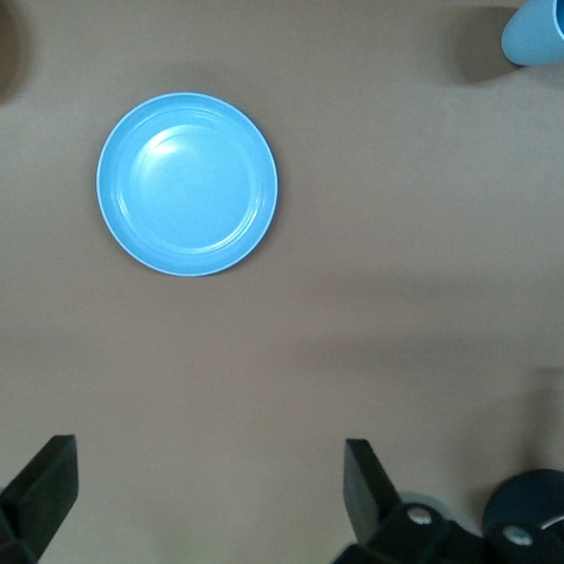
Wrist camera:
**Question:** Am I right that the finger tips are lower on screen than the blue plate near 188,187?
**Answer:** Yes.

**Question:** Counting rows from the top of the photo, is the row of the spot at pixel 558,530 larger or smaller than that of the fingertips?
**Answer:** The row number is larger for the spot at pixel 558,530.

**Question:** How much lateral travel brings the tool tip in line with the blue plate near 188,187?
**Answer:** About 5.0 cm to the left.

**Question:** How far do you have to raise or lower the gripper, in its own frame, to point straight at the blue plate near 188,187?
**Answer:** Go 12.8 cm up.

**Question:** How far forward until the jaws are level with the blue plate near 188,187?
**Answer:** 37.3 cm or so.

